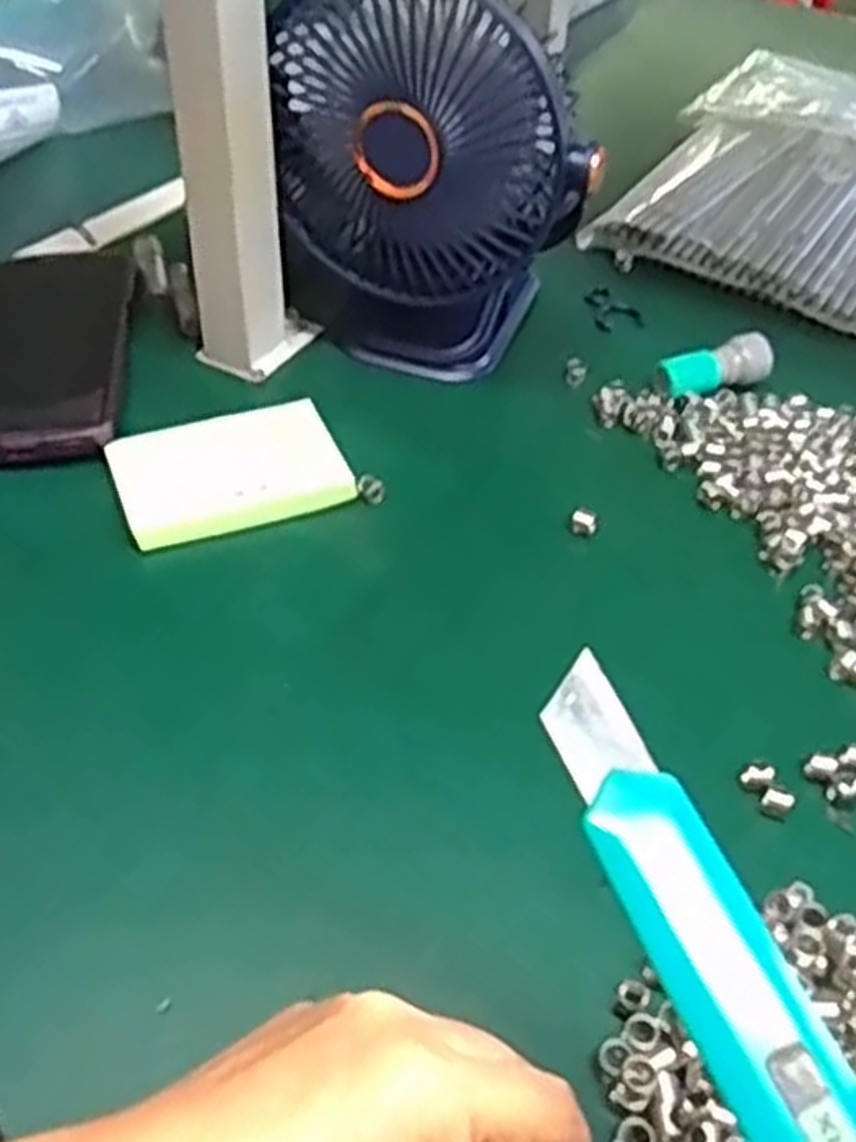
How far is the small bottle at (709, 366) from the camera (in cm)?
58.3
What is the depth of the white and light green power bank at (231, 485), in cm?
49.8
